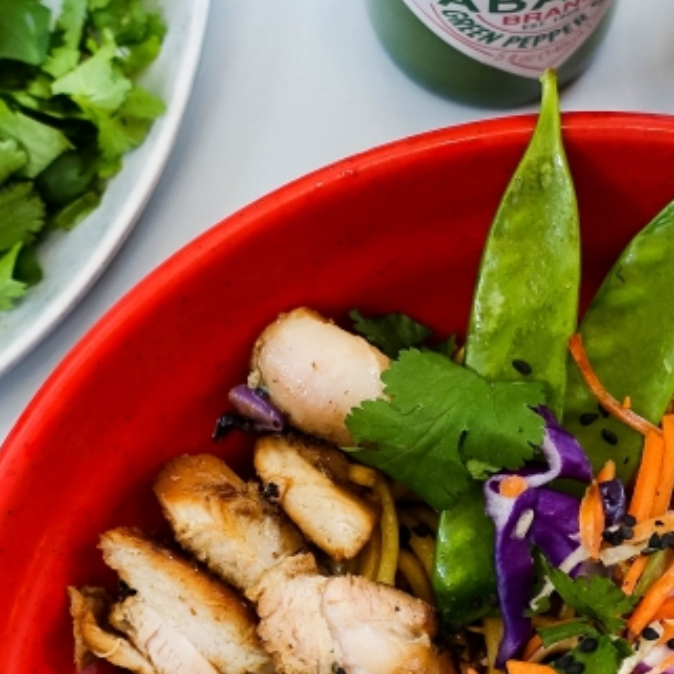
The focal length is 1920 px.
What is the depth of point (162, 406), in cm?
31.4
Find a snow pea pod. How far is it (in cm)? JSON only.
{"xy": [517, 332], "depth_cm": 30.6}
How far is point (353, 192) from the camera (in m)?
0.301
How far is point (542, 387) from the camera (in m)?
0.304
